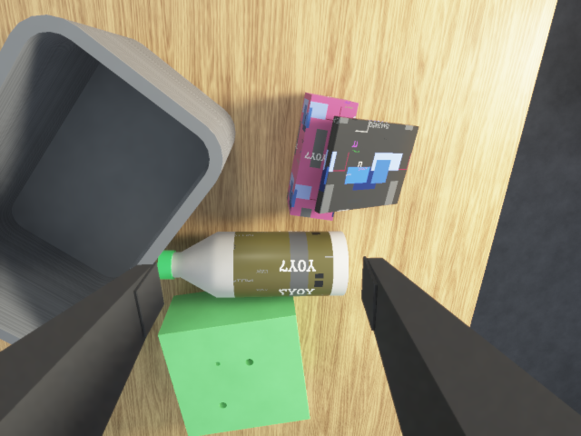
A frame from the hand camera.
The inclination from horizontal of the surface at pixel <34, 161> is 89 degrees.
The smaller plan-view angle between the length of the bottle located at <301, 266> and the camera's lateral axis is 1 degree.
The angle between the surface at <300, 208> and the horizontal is 0 degrees.
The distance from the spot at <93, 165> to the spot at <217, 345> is 0.220 meters.
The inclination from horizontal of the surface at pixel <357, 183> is 36 degrees.
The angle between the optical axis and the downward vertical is 21 degrees.
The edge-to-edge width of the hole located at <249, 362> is 0.009 meters.
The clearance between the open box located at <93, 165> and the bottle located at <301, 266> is 0.005 meters.
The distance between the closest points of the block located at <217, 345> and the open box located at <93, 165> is 0.050 meters.
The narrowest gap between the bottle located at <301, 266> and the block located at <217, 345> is 0.004 meters.
